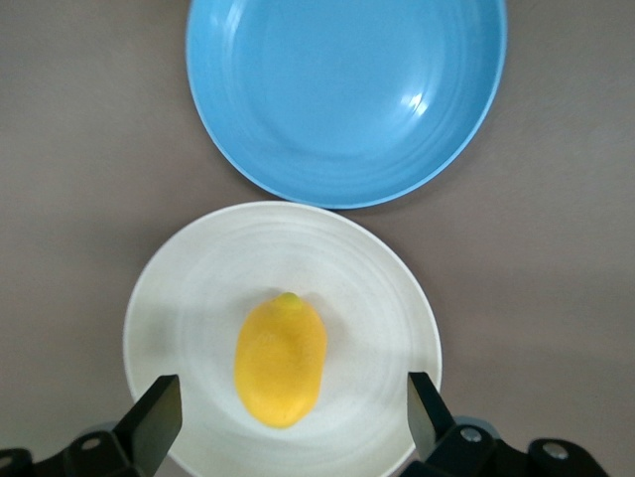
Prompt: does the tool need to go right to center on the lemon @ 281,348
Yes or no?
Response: no

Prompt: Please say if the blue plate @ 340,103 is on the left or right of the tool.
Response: Confirmed: right.

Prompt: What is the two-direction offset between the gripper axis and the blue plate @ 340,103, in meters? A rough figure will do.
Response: Shift 0.03 meters to the right and 0.14 meters up.

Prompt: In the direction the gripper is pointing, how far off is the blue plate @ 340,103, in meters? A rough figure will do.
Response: About 0.11 meters.

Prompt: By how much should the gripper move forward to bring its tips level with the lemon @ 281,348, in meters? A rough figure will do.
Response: Roughly 0.08 meters ahead of the tips.

